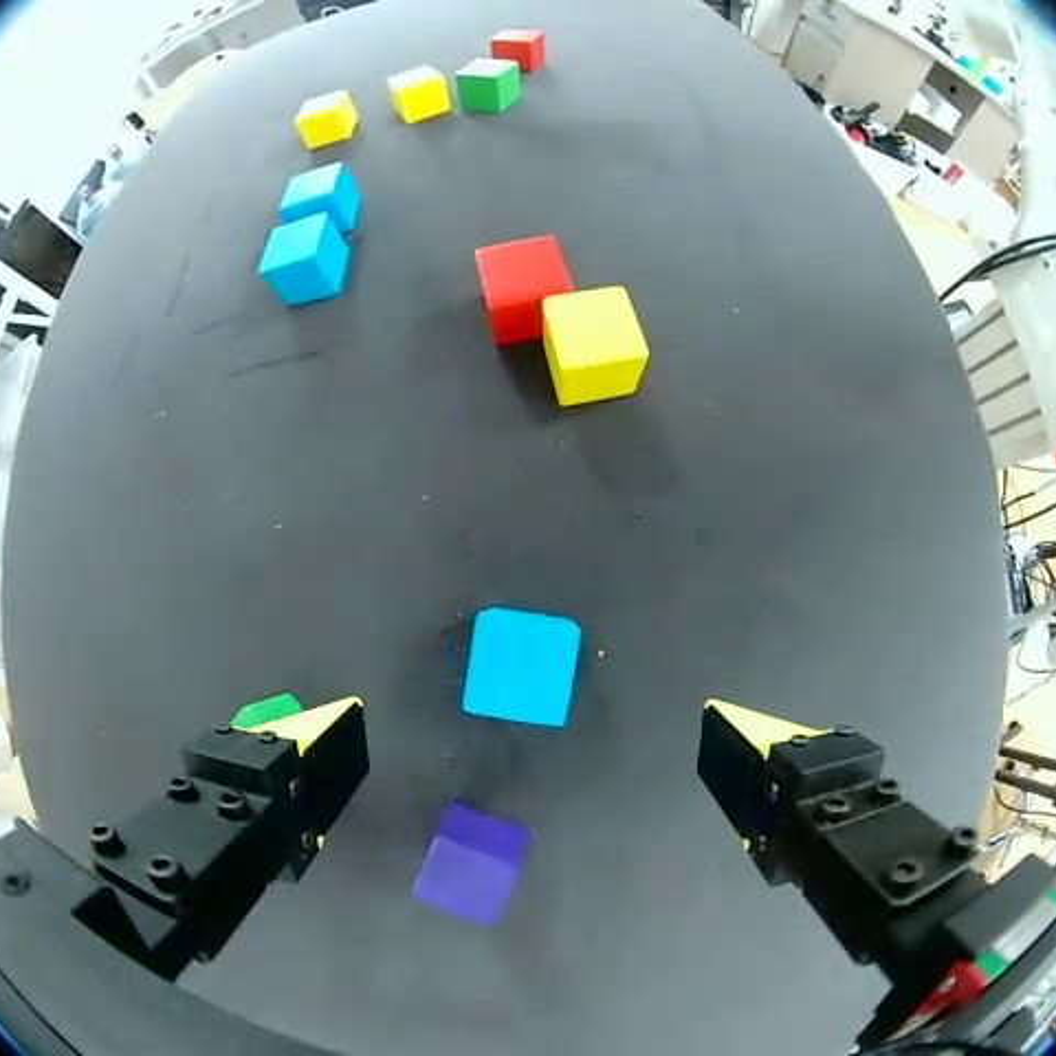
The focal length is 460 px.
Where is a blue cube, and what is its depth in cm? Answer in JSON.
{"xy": [522, 661], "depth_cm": 12.9}
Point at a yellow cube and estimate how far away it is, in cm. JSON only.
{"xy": [595, 346], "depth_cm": 13.9}
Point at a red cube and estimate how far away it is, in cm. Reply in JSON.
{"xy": [522, 269], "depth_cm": 14.5}
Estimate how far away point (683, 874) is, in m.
0.141
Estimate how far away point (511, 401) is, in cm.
17.0
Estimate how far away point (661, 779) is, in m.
0.147
